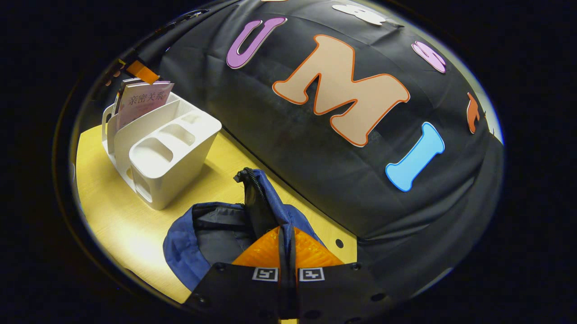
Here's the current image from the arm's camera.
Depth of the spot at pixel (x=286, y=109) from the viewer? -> About 44.5 cm
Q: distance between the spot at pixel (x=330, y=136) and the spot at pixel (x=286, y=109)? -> About 17.9 cm
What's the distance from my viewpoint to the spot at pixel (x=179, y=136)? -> About 25.8 cm
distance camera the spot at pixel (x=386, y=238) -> About 51.8 cm
